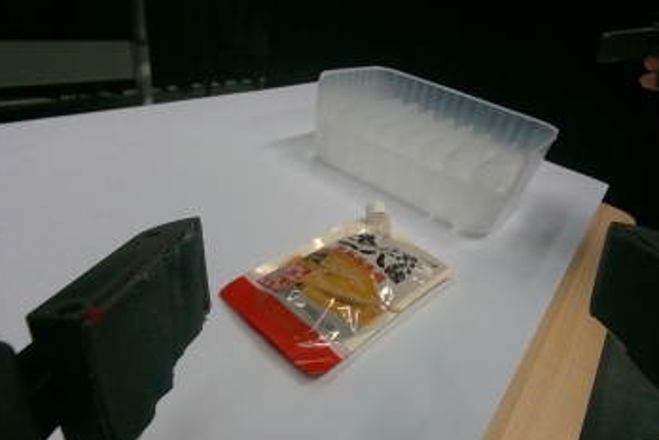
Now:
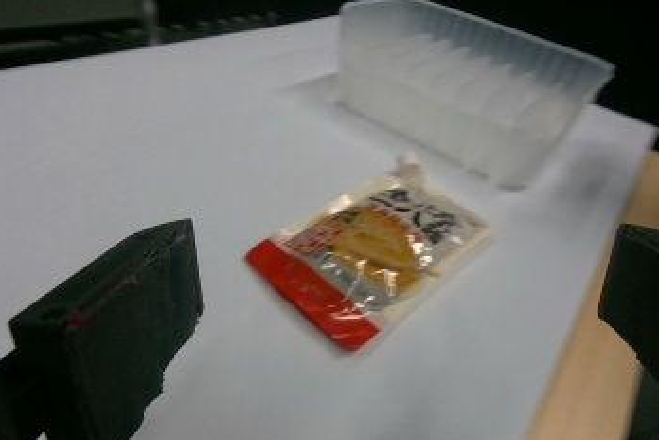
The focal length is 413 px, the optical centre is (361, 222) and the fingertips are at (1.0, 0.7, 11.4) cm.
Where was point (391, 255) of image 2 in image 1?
[355, 292]
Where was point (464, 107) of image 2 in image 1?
[428, 163]
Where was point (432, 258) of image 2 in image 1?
[394, 296]
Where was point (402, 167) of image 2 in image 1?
[370, 215]
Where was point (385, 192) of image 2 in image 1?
[354, 237]
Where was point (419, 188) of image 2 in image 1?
[385, 234]
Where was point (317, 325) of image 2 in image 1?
[283, 353]
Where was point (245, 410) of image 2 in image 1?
[211, 430]
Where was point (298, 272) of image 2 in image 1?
[268, 306]
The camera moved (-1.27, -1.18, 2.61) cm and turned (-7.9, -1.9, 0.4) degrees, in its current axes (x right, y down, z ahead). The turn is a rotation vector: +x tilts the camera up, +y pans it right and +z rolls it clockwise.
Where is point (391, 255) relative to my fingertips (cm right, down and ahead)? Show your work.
In image 1: (355, 292)
Lens distortion: small
Without the rotation = (355, 292) rotated by (7.9, 1.9, -0.4) degrees = (369, 234)
Disparity in x = 369 − 391 = -22 px
Pixels from centre = 369 − 361 = 8 px
Depth = (focal length × move right − pixels from centre × move ahead) ÷ disparity = (413 × (-1.27) − 8 × 2.61) ÷ (-22) = (-524.51 − 20.88) ÷ (-22) = -545.39 ÷ (-22) = 24.8 cm
Right of the camera = (x − centre x) × depth ÷ focal length = (391 − 361) × 24.8 ÷ 413 = 1.8 cm
Down from the camera = (y − centre y) × depth ÷ focal length = (255 − 222) × 24.8 ÷ 413 = 2.0 cm
From the fingertips = (right, down, depth) − fingertips = (1.8, 2.0, 24.8) − (1.0, 0.7, 11.4) = (0.8, 1.3, 13.4) cm
Would the fingertips close on that exact spot? no
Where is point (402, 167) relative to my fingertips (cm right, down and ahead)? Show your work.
In image 1: (370, 215)
Lens distortion: small
Without the rotation = (370, 215) rotated by (7.9, 1.9, -0.4) degrees = (384, 157)
Disparity in x = 384 − 402 = -18 px
Pixels from centre = 384 − 361 = 23 px
Depth = (focal length × move right − pixels from centre × move ahead) ÷ disparity = (413 × (-1.27) − 23 × 2.61) ÷ (-18) = (-524.51 − 60.03) ÷ (-18) = -584.54 ÷ (-18) = 32.5 cm
Right of the camera = (x − centre x) × depth ÷ focal length = (402 − 361) × 32.5 ÷ 413 = 3.2 cm
Down from the camera = (y − centre y) × depth ÷ focal length = (167 − 222) × 32.5 ÷ 413 = -4.3 cm
From the fingertips = (right, down, depth) − fingertips = (3.2, -4.3, 32.5) − (1.0, 0.7, 11.4) = (2.2, -5.0, 21.1) cm
Would the fingertips close on that exact spot? no
